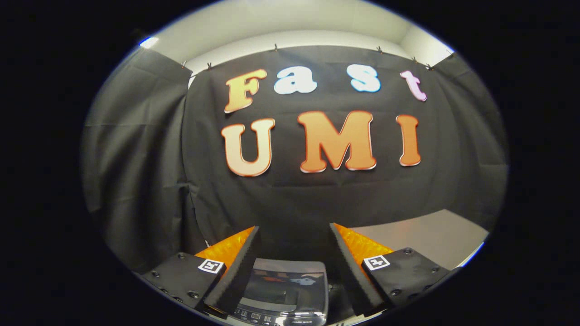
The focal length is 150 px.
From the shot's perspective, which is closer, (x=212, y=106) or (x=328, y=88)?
(x=328, y=88)

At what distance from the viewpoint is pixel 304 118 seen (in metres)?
0.708

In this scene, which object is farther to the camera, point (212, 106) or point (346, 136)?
point (212, 106)

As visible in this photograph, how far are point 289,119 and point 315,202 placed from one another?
19.76 inches

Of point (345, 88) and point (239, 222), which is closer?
point (345, 88)

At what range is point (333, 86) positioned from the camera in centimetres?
69.4

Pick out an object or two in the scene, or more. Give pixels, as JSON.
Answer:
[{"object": "small washing machine", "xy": [282, 289]}]

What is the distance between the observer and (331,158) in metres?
0.687

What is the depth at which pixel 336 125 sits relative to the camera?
684 millimetres

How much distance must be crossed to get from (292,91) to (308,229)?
2.916ft

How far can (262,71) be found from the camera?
0.774m

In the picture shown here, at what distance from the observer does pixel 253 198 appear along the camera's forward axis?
2.587 feet

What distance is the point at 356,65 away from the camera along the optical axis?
2.179 ft

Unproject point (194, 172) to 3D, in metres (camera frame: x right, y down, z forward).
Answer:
(-0.622, 0.027, 0.780)

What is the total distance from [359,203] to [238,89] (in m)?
1.064

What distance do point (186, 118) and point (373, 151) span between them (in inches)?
46.00

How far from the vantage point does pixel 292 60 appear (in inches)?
29.21

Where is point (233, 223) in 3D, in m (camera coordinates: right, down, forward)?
(-0.394, 0.407, 0.851)
